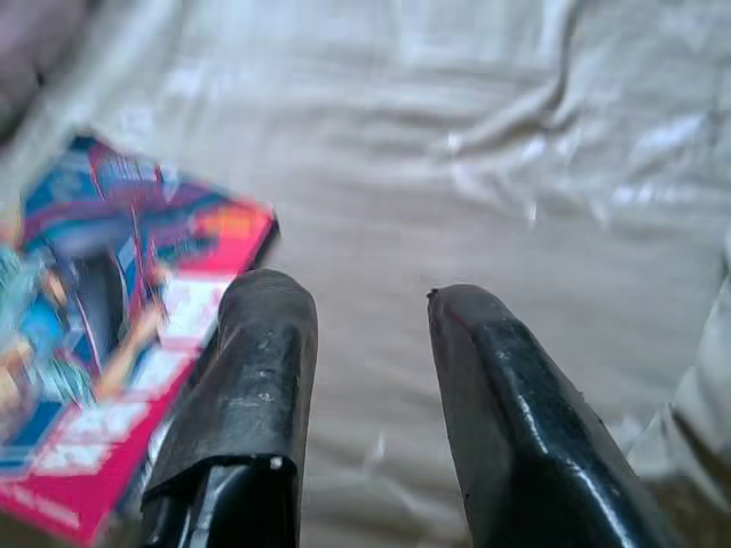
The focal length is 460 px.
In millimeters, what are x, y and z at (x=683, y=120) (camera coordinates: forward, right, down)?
(390, 271, -131)

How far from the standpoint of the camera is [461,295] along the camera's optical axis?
8.6 cm

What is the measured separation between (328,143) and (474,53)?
6.38 inches

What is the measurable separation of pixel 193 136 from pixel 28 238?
126 mm

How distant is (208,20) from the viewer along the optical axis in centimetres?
37.9

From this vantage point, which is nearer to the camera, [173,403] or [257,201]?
[173,403]

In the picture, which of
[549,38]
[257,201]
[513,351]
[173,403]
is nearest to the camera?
[513,351]

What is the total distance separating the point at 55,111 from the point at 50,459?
0.24 m

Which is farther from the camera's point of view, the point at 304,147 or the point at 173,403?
the point at 304,147

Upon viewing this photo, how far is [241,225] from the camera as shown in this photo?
303 millimetres

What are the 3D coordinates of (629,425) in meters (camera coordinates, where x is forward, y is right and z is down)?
(0.285, 0.163, 0.094)

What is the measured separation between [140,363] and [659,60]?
1.610 feet

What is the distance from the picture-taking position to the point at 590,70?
404mm

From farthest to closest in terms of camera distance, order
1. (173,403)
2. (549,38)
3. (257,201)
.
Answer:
1. (549,38)
2. (257,201)
3. (173,403)

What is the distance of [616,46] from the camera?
0.42 meters

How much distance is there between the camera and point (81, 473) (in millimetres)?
242

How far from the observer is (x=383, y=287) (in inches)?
12.12

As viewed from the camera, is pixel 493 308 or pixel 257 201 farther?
pixel 257 201

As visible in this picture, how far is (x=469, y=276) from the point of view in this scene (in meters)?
0.32

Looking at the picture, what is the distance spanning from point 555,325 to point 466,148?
0.15 m

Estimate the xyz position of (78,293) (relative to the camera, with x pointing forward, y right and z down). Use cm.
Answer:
(27.5, -17.3, 1.2)

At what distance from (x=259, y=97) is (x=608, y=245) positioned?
0.938ft

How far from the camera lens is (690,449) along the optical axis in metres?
0.26
